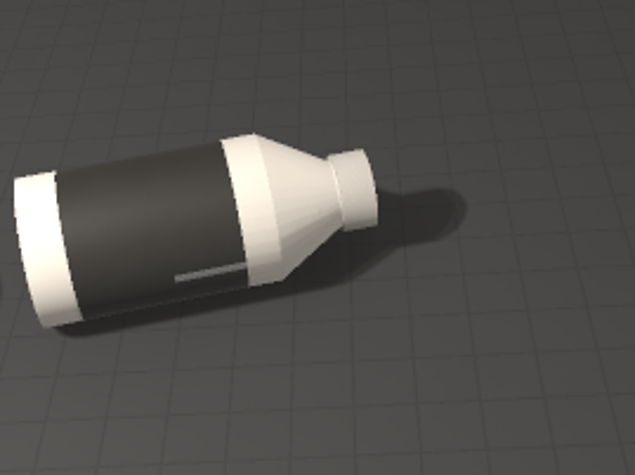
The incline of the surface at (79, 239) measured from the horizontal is 49°.
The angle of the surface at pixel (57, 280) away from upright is 14°.
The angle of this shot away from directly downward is 50°.
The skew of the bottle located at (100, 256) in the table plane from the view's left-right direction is 12°.
